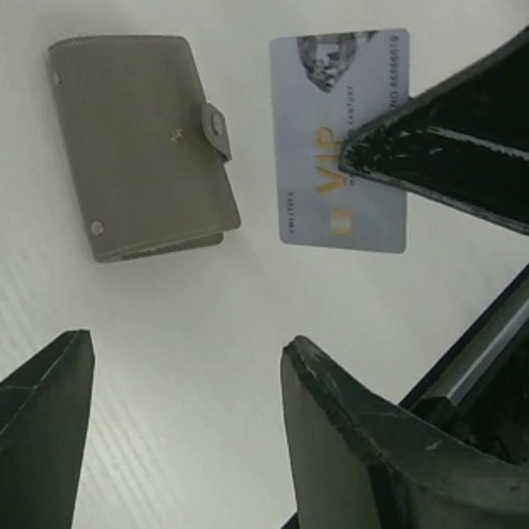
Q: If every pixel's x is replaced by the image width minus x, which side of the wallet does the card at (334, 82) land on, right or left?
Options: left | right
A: left
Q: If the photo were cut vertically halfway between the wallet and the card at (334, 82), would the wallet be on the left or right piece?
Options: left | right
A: left
